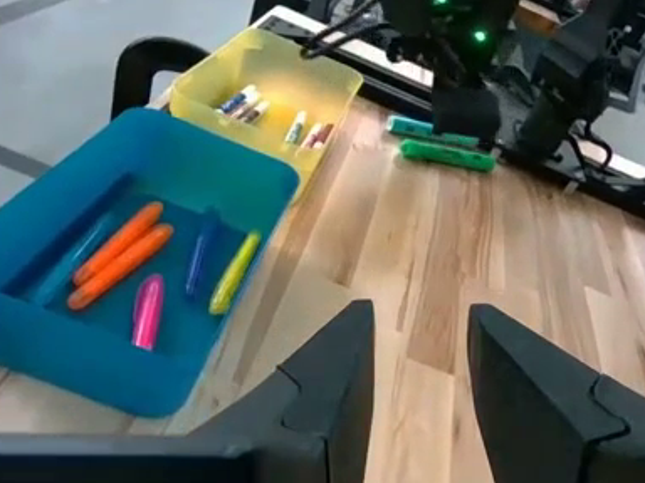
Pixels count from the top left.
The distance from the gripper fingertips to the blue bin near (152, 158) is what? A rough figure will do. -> About 0.34 m.
